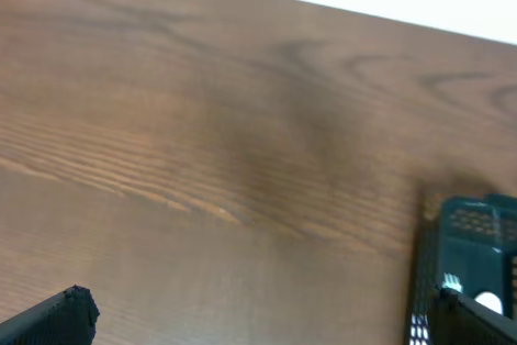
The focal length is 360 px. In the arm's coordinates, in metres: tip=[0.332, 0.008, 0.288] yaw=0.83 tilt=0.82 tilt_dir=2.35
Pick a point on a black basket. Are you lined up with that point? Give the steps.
Black basket: at (494, 249)
Spot straight below the gripper: (240, 313)
Gap right in the picture ≈ 0.288 m
Gap up in the picture ≈ 0.068 m
Picture right, in the arm's axes = (cos(yaw), sin(yaw)) = (cos(0.83), sin(0.83)) = (0.675, 0.738)
Picture up, in the arm's axes = (-sin(yaw), cos(yaw)) = (-0.738, 0.675)
Move = gap right * picture right + gap up * picture up = 0.288 * (0.675, 0.738) + 0.068 * (-0.738, 0.675) = (0.144, 0.258) m
Target = tip + move = (0.332, 0.008) + (0.144, 0.258) = (0.476, 0.266) m
Distance to move = sqrt(0.144^2 + 0.258^2) = 0.295 m
Lined up (within 0.02 m)? 0.295 >= 0.02, so no
